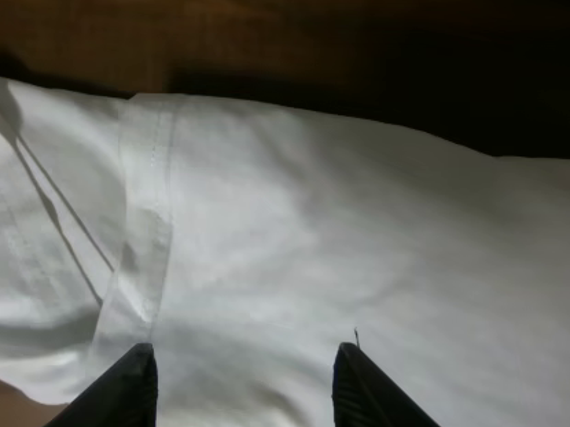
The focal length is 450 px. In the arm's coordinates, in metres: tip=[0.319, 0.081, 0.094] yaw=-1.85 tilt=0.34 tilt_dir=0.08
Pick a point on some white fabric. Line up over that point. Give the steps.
White fabric: at (52, 225)
Spot straight below the gripper: (271, 284)
Offset right in the image ~ -0.094 m
Offset up in the image ~ 0.020 m
Image right, in the arm's axes = (cos(yaw), sin(yaw)) = (cos(-1.85), sin(-1.85)) = (-0.276, -0.961)
Image up, in the arm's axes = (-sin(yaw), cos(yaw)) = (0.961, -0.276)
Move = offset right * image right + offset up * image up = -0.094 * (-0.276, -0.961) + 0.020 * (0.961, -0.276) = (0.045, 0.085) m
Goal = tip + move = (0.319, 0.081) + (0.045, 0.085) = (0.364, 0.166) m
Distance to move = sqrt(0.045**2 + 0.085**2) = 0.096 m
Lined up already (within 0.02 m)? 0.096 >= 0.02, so no
